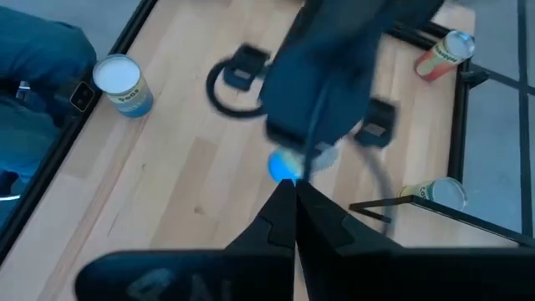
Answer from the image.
the can at column 118, row 76 offset from the jaw tips along pointing direction (meters) = 0.339
vertical aim offset for the can at column 118, row 76, gripper frame (meters; count up as positive) = +0.013
end effector lateral offset to the can at column 118, row 76 (meters; use signs: + is right) = -0.245
